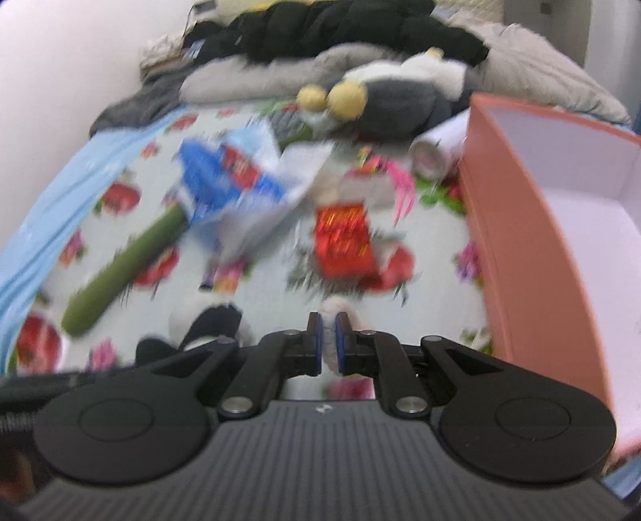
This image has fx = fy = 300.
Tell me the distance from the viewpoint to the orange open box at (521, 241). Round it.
~17 cm
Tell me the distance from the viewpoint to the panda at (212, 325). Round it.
~16 cm
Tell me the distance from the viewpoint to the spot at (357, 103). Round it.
~33 cm
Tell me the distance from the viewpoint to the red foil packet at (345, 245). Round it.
~28 cm
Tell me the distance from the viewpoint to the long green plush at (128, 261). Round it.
~28 cm
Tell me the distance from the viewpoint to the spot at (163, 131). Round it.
~52 cm
